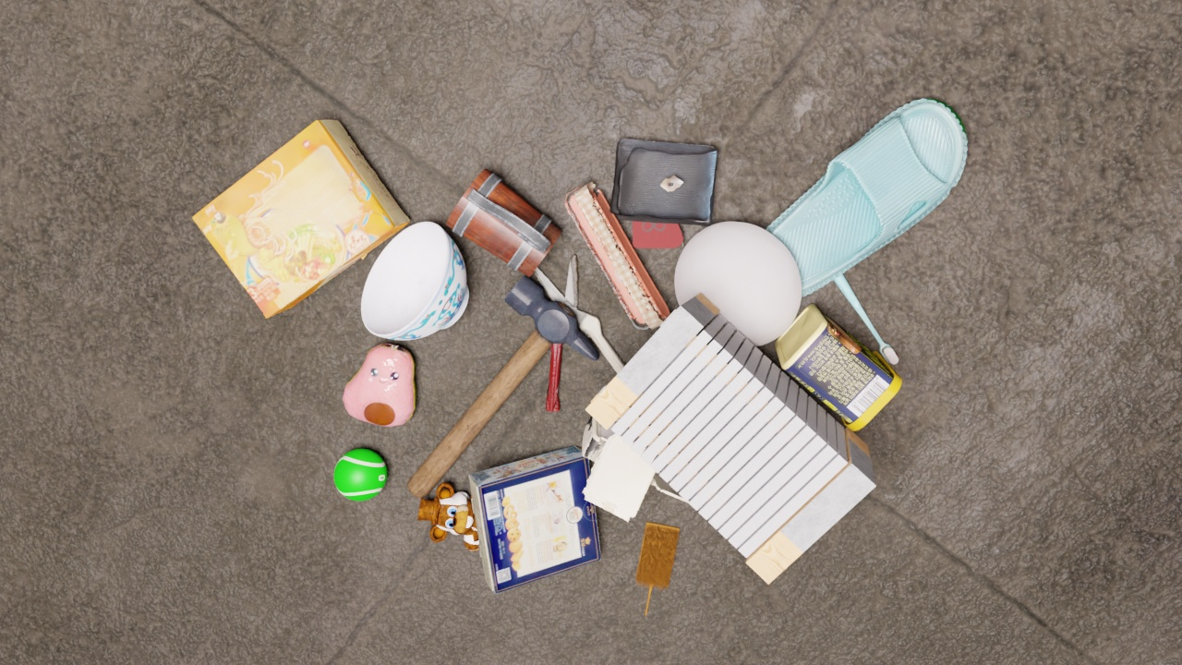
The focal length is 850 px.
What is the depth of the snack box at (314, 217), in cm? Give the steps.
Opposite edges: (230, 271), (371, 166)
Real span ≈ 20.5 cm
Apparent span = √((371 − 230)² + (271 − 166)²) = 176 px
Distance = focal length × real span ÷ apparent span = 850 × 20.5 ÷ 176 = 99.0 cm
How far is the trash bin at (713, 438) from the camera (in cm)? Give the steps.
Opposite edges: (629, 361), (821, 537)
Real span ≈ 27.1 cm
Apparent span = √((821 − 629)² + (537 − 361)²) = 260 px
Distance = focal length × real span ÷ apparent span = 850 × 27.1 ÷ 260 = 88.6 cm
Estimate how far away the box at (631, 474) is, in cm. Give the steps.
Opposite edges: (593, 419), (673, 498)
Real span ≈ 12.7 cm
Apparent span = √((673 − 593)² + (498 − 419)²) = 112 px
Distance = focal length × real span ÷ apparent span = 850 × 12.7 ÷ 112 = 96.4 cm
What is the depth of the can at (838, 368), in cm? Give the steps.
Opposite edges: (791, 325), (883, 407)
Real span ≈ 13.7 cm
Apparent span = √((883 − 791)² + (407 − 325)²) = 123 px
Distance = focal length × real span ÷ apparent span = 850 × 13.7 ÷ 123 = 94.7 cm
